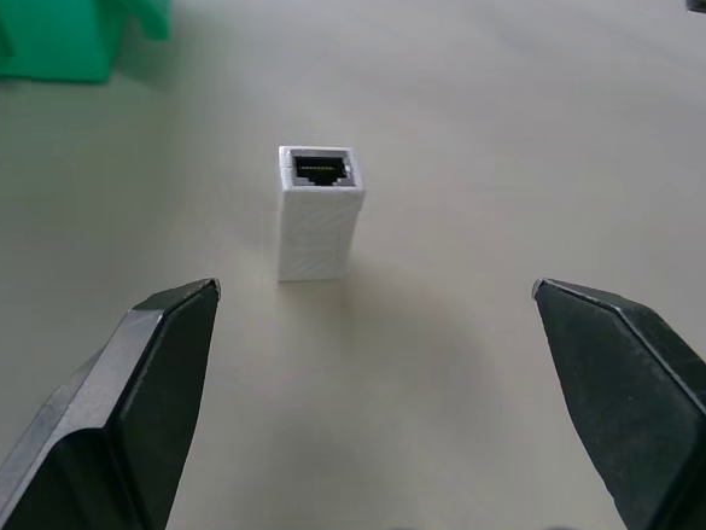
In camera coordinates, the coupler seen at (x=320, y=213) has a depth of 12 centimetres.
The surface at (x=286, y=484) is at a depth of 9 centimetres.
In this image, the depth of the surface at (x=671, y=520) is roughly 6 centimetres.
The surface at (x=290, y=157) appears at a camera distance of 12 centimetres.
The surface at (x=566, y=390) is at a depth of 9 centimetres.
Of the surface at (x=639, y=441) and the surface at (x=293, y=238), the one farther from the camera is the surface at (x=293, y=238).
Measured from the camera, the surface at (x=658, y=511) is 7 centimetres away.
